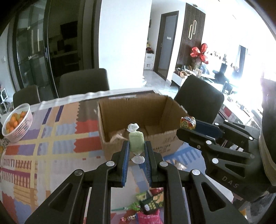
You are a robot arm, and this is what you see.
[request] Tell me the distance from the viewpoint to the pale green twist-wrapped candy seen at [136, 144]. (Unit: cm)
[reply] 12.2 centimetres
[request] From where this photo was taken, how far away is the open brown cardboard box seen at [120, 112]? (Unit: cm)
[reply] 33.3 centimetres
[request] Could you figure out which of the patchwork-patterned cloth seen at [51, 138] and the spot at pixel [164, 45] is farther away?
[reply] the spot at pixel [164, 45]
[request] I want to know how far the spot at pixel [182, 140] is from the camera. (Unit: cm)
[reply] 13.1 centimetres
[request] Please verify whether the lens is less than 50 centimetres from the spot at pixel [147, 193]. Return a boolean.
[reply] true
